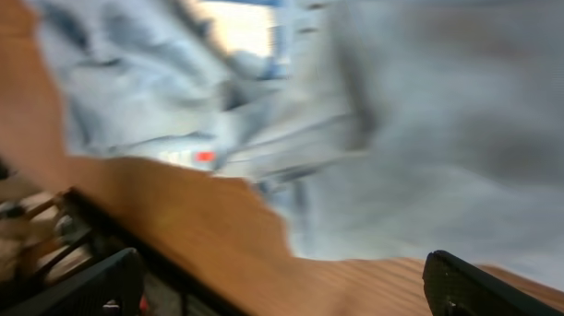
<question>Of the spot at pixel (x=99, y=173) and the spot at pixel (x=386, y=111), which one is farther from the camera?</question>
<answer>Probably the spot at pixel (x=99, y=173).</answer>
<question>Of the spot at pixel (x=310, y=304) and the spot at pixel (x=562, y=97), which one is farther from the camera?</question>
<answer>Probably the spot at pixel (x=310, y=304).</answer>
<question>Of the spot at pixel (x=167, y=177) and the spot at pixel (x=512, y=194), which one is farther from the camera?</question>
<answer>Probably the spot at pixel (x=167, y=177).</answer>
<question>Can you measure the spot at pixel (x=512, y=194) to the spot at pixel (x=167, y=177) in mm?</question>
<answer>~270 millimeters</answer>
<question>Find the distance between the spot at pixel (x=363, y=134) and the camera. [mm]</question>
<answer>Roughly 170 millimeters from the viewpoint.</answer>
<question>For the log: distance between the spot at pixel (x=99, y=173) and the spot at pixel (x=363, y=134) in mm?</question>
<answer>338 millimeters</answer>
